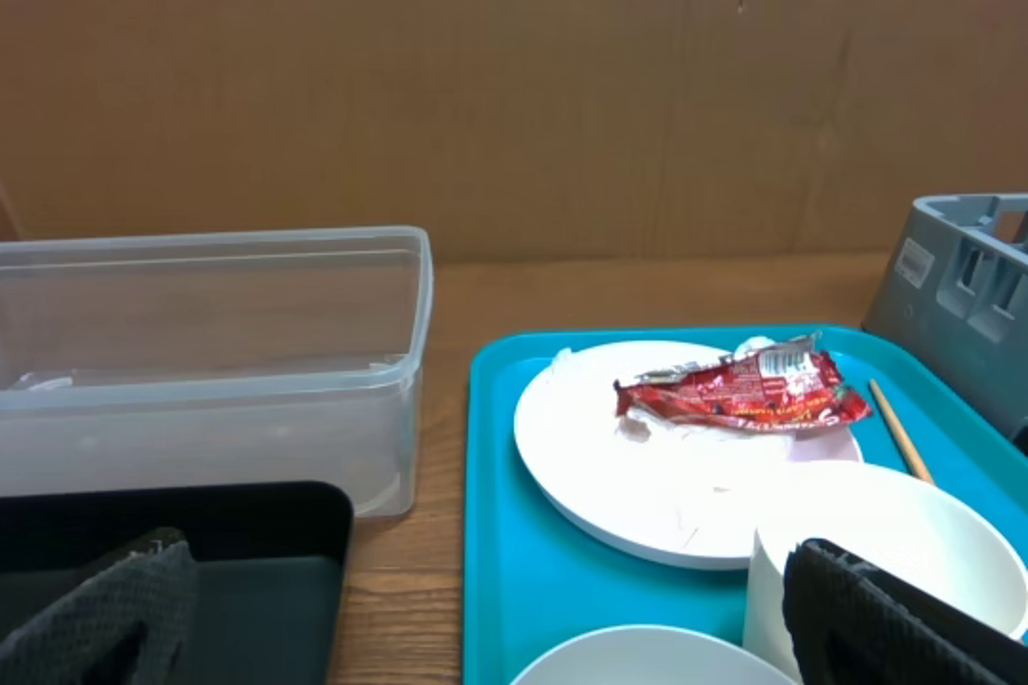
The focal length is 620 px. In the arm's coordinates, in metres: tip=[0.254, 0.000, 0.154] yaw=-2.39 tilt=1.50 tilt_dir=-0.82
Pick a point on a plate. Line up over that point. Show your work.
Plate: at (646, 474)
Spot straight below the gripper: below the image
Offset right in the image ~ 0.084 m
Offset up in the image ~ 0.195 m
Image right, in the arm's axes = (cos(yaw), sin(yaw)) = (cos(-2.39), sin(-2.39)) = (-0.731, -0.683)
Image up, in the arm's axes = (-sin(yaw), cos(yaw)) = (0.683, -0.731)
Move = offset right * image right + offset up * image up = 0.084 * (-0.731, -0.683) + 0.195 * (0.683, -0.731) = (0.072, -0.200) m
New position = tip + move = (0.254, 0.000) + (0.072, -0.200) = (0.326, -0.200) m
Length of the move = sqrt(0.072**2 + (-0.200)**2) = 0.213 m
Lined up to begin with (within 0.02 m)? 0.213 >= 0.02, so no
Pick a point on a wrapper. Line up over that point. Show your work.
Wrapper: at (731, 389)
Spot straight below the gripper: below the image
Offset right in the image ~ 0.133 m
Offset up in the image ~ 0.222 m
Image right, in the arm's axes = (cos(yaw), sin(yaw)) = (cos(-2.39), sin(-2.39)) = (-0.731, -0.683)
Image up, in the arm's axes = (-sin(yaw), cos(yaw)) = (0.683, -0.731)
Move = offset right * image right + offset up * image up = 0.133 * (-0.731, -0.683) + 0.222 * (0.683, -0.731) = (0.054, -0.253) m
New position = tip + move = (0.254, 0.000) + (0.054, -0.253) = (0.308, -0.253) m
Length of the move = sqrt(0.054**2 + (-0.253)**2) = 0.259 m
Lined up to begin with (within 0.02 m)? 0.259 >= 0.02, so no
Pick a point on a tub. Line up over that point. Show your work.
Tub: at (149, 362)
Spot straight below the gripper: below the image
Offset right in the image ~ -0.247 m
Offset up in the image ~ 0.307 m
Image right, in the arm's axes = (cos(yaw), sin(yaw)) = (cos(-2.39), sin(-2.39)) = (-0.731, -0.683)
Image up, in the arm's axes = (-sin(yaw), cos(yaw)) = (0.683, -0.731)
Move = offset right * image right + offset up * image up = -0.247 * (-0.731, -0.683) + 0.307 * (0.683, -0.731) = (0.390, -0.056) m
New position = tip + move = (0.254, 0.000) + (0.390, -0.056) = (0.644, -0.056) m
Length of the move = sqrt(0.390**2 + (-0.056)**2) = 0.394 m
Lined up to begin with (within 0.02 m)? 0.394 >= 0.02, so no
